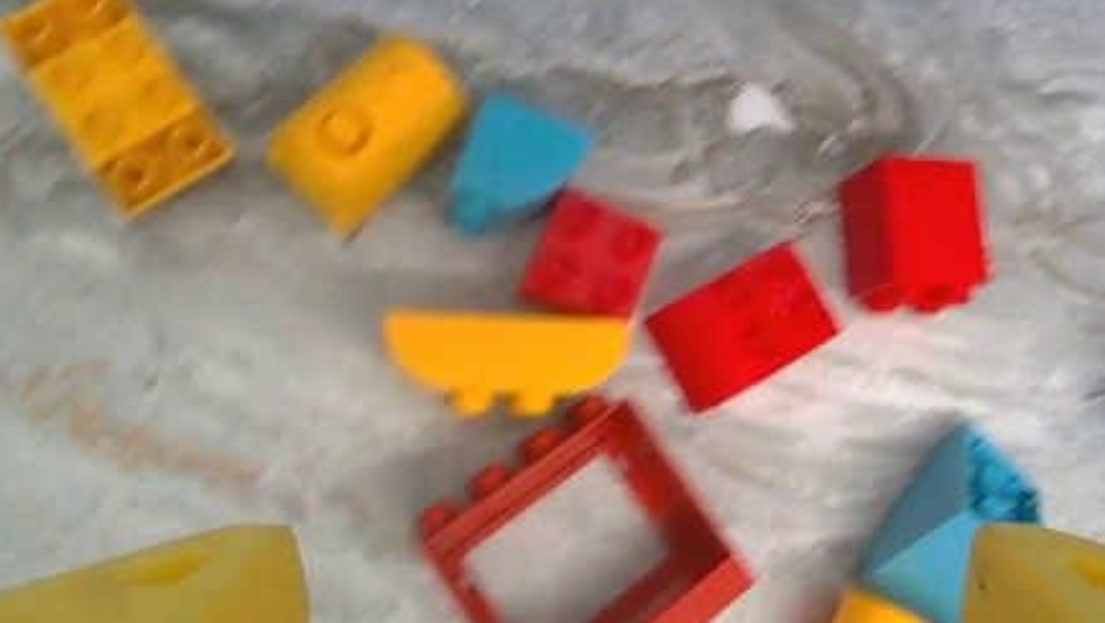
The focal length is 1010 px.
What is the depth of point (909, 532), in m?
0.277
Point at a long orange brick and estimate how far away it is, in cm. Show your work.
Pixel: (111, 88)
Edges: (59, 129), (167, 56)
Apparent size = sqrt((167 - 59)^2 + (129 - 56)^2) = 130 px
Physical size ≈ 3.2 cm
Depth = focal length * physical size / apparent size = 1010 * 3.2 / 130 = 24.9 cm
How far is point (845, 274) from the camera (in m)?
0.316
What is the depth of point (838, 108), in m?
0.333
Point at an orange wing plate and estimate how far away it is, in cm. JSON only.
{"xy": [506, 356], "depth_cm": 25.3}
